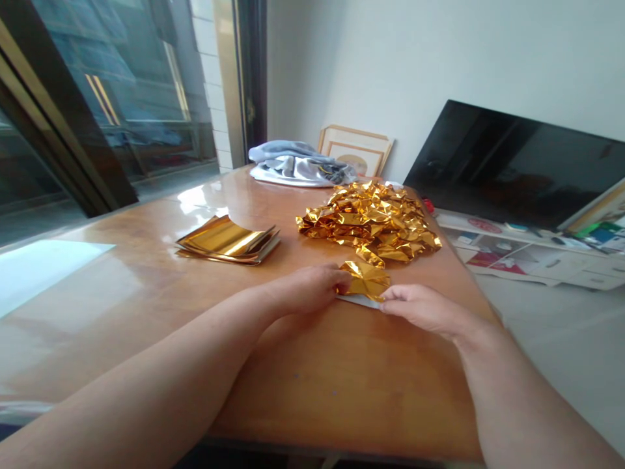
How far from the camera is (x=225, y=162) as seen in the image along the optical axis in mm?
1483

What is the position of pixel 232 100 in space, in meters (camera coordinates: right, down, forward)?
(-0.382, -0.881, 1.147)

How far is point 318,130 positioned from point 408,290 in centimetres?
156.0

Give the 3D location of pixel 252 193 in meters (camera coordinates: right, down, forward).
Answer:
(-0.395, -0.369, 1.522)

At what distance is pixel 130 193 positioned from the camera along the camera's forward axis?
0.759 metres

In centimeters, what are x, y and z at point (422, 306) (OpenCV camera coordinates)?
(13.5, 11.8, 23.3)

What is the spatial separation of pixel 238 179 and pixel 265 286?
144.0cm

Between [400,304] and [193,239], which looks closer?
[400,304]

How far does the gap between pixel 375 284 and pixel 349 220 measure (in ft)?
0.634

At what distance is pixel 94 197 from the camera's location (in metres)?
0.727

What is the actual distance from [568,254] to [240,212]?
8.469 feet

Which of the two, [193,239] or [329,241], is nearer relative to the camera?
[193,239]

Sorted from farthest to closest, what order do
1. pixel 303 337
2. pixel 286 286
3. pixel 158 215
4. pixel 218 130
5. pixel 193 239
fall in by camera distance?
pixel 218 130 > pixel 158 215 > pixel 193 239 > pixel 303 337 > pixel 286 286

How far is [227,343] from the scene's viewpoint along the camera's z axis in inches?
7.75

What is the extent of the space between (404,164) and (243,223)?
1377 millimetres

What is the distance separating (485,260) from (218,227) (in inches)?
77.29

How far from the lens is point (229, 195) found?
1.728 metres

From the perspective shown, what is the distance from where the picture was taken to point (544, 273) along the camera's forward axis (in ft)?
4.694

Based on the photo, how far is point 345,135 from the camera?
138.5cm

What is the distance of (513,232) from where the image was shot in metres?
1.283

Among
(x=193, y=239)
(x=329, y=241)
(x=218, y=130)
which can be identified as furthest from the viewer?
(x=218, y=130)

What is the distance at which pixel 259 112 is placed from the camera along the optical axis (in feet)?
4.107
